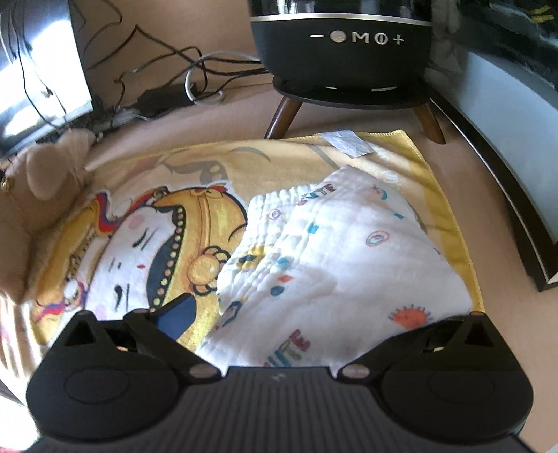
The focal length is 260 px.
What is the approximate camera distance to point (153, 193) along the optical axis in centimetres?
25.8

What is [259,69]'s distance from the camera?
358 mm

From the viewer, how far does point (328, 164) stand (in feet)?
0.788

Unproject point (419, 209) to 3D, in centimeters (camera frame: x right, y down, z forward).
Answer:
(11.6, -2.1, 19.7)

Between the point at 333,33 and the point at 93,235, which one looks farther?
the point at 93,235

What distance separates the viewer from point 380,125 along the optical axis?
284 mm

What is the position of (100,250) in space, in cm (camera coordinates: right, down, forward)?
(-18.4, 1.5, 22.0)

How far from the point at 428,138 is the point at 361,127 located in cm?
8.5

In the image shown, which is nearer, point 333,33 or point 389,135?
point 333,33

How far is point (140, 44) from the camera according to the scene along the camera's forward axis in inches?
13.58

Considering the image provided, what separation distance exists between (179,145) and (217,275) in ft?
0.734

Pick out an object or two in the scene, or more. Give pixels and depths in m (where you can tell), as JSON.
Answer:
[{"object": "bear", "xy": [45, 174]}, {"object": "blanket", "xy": [146, 244], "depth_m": 0.214}, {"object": "folded white printed cloth", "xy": [341, 250]}]

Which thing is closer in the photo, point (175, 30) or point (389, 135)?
point (389, 135)

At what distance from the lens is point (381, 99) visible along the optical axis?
8.27 inches

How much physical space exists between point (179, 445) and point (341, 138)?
11.01 inches

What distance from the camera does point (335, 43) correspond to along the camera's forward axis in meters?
0.165

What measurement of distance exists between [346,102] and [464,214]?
0.486 ft

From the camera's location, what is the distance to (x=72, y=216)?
0.271 meters
